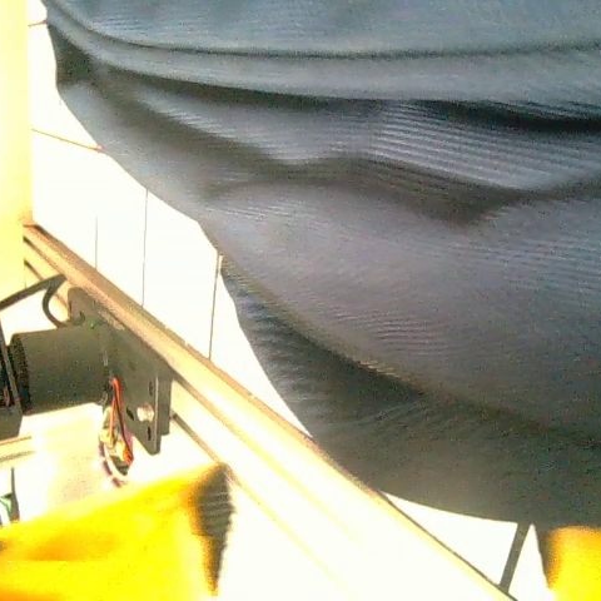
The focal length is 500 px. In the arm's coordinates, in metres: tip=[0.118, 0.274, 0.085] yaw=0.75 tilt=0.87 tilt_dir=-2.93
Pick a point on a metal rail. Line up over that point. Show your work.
Metal rail: at (377, 554)
Going straight down, the gripper lands at: (556, 409)
Error right in the picture ≈ -0.071 m
Error up in the picture ≈ -0.070 m
Picture right, in the arm's axes = (cos(yaw), sin(yaw)) = (cos(0.75), sin(0.75)) = (0.732, 0.682)
Picture up, in the arm's axes = (-sin(yaw), cos(yaw)) = (-0.682, 0.732)
Move = error right × picture right + error up × picture up = -0.071 × (0.732, 0.682) + (-0.070) × (-0.682, 0.732) = (-0.004, -0.100) m
Goal = tip + move = (0.118, 0.274) + (-0.004, -0.100) = (0.114, 0.174) m
Distance to move = √((-0.004)² + (-0.100)²) = 0.100 m
Lined up already (within 0.02 m)? 0.100 ≥ 0.02, so no
